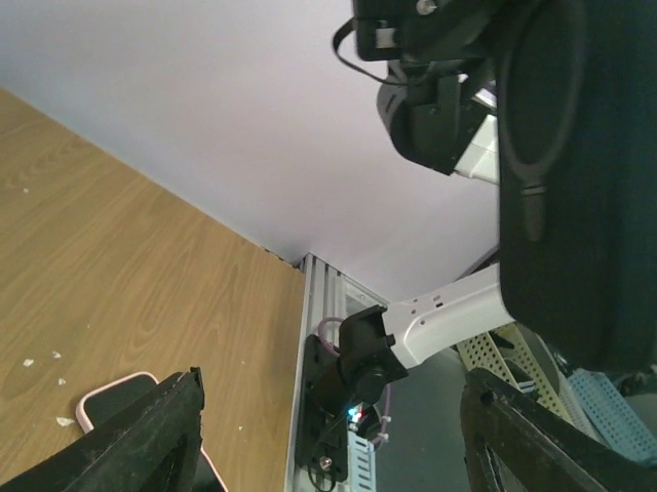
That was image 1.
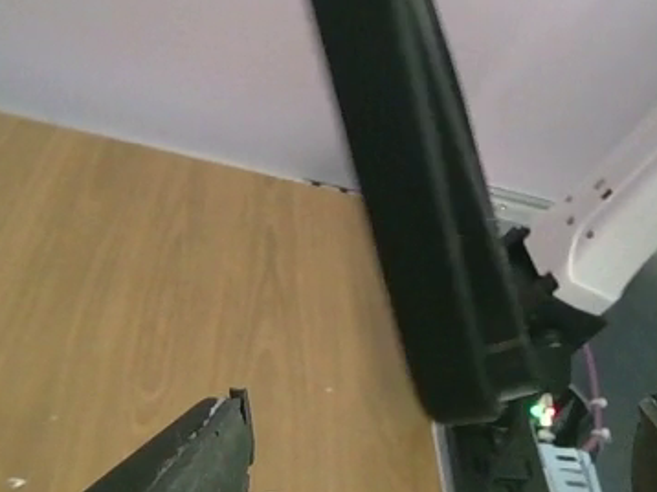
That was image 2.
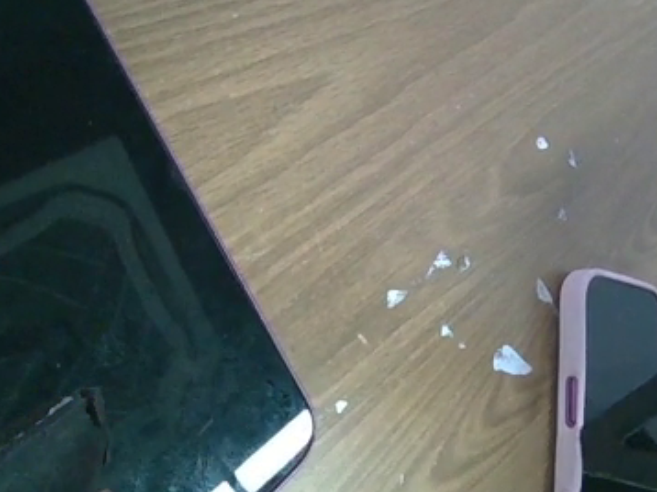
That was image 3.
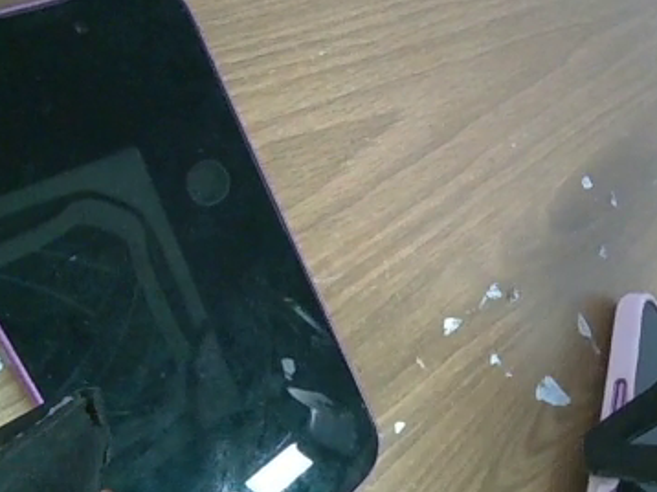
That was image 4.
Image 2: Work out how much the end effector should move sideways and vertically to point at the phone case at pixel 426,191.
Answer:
left 0.2 cm, then up 2.4 cm
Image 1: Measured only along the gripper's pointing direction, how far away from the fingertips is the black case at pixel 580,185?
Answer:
2.0 cm
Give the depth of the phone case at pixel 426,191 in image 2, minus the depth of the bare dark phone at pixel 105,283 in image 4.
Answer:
-4.9 cm
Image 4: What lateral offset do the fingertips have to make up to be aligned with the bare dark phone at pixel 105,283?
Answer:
left 7.3 cm
